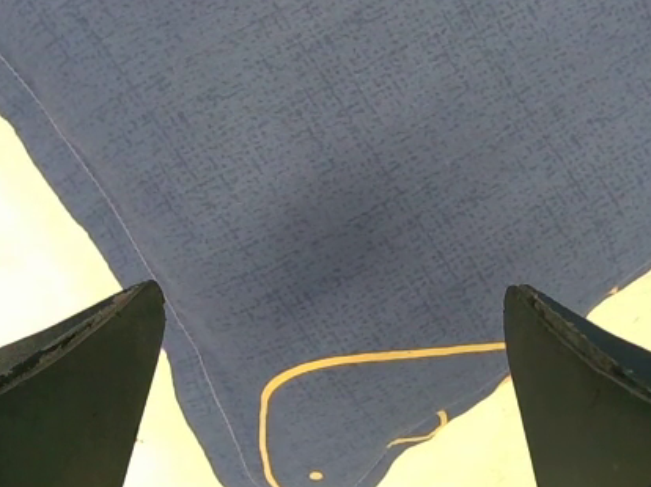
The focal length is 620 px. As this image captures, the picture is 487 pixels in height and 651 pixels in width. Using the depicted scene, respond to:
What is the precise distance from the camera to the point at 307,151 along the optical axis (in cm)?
23.5

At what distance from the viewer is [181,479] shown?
351 mm

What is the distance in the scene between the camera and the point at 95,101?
0.240 meters

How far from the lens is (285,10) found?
0.745 feet

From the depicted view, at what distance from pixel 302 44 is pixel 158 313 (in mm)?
126

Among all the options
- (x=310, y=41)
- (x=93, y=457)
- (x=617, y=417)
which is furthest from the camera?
(x=310, y=41)

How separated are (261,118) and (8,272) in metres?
0.187

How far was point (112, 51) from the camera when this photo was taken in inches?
9.13

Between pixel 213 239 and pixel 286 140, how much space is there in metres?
0.049

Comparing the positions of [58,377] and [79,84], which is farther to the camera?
[79,84]

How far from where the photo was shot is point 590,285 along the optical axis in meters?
0.257

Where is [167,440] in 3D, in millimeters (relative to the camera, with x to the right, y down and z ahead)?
(-87, 109, 348)

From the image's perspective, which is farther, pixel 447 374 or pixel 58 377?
pixel 447 374

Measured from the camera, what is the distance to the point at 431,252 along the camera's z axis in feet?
0.796

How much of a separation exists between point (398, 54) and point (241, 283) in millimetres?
108

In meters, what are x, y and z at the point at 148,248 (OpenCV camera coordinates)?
(-0.075, 0.002, 0.267)

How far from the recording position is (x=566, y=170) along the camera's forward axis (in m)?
0.243

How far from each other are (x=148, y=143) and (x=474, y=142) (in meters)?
0.126

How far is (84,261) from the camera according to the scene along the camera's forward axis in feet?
1.093

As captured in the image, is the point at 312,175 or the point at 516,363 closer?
the point at 516,363

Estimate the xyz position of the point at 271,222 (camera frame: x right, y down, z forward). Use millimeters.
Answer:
(-21, -8, 240)

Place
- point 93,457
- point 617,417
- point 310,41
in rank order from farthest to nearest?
1. point 310,41
2. point 93,457
3. point 617,417

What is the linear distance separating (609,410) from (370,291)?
16.0 cm
